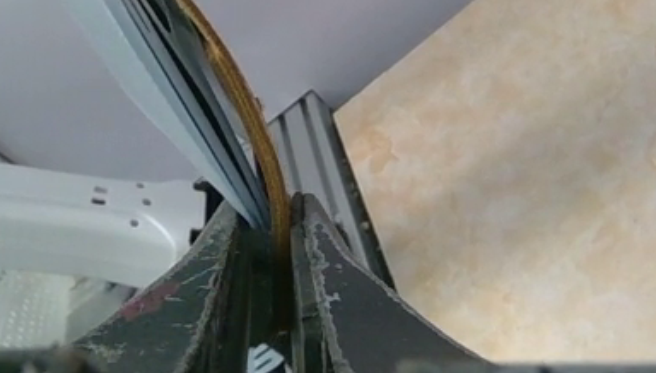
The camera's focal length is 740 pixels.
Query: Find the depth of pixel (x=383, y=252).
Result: 58.6 centimeters
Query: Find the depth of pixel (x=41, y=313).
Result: 84.9 centimeters
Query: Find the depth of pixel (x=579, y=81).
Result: 55.0 centimeters
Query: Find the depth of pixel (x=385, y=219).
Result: 60.6 centimeters
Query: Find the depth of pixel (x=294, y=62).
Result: 77.0 centimeters
